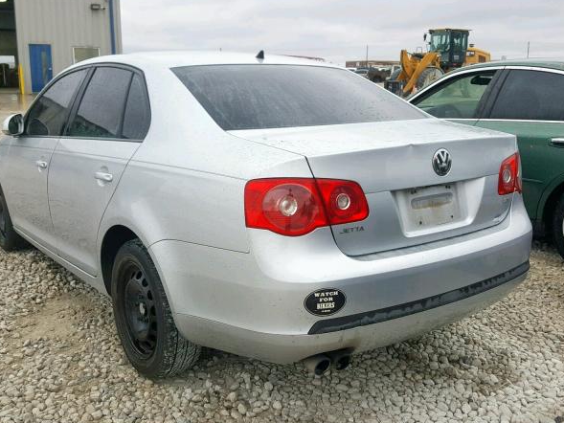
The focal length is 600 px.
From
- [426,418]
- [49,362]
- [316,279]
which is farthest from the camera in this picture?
[49,362]

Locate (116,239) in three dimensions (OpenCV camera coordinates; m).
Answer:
(-0.83, 0.14, 3.00)

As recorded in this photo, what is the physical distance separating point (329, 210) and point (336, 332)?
45cm

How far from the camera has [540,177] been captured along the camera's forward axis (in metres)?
4.53

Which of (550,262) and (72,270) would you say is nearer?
(72,270)

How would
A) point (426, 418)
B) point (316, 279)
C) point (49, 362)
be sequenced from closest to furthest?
point (316, 279)
point (426, 418)
point (49, 362)

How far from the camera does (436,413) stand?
8.68 feet

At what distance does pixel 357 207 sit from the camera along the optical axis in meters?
2.24

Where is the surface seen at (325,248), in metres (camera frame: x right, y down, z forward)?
(0.16, 0.13, 2.19)

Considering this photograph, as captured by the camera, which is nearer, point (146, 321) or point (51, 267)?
point (146, 321)

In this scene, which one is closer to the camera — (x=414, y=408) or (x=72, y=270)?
(x=414, y=408)

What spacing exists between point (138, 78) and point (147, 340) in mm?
1309

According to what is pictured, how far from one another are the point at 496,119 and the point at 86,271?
3456 millimetres

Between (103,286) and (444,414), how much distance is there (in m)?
1.82

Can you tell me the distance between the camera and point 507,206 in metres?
2.81

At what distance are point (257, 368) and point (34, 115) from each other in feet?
8.00

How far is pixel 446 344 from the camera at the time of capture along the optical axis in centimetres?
331

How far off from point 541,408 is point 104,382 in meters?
2.04

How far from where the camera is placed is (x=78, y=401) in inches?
108

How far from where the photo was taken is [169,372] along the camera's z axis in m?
2.78

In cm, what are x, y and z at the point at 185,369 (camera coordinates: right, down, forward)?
(-46, 75, 284)

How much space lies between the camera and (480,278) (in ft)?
8.32

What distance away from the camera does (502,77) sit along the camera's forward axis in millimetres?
5021
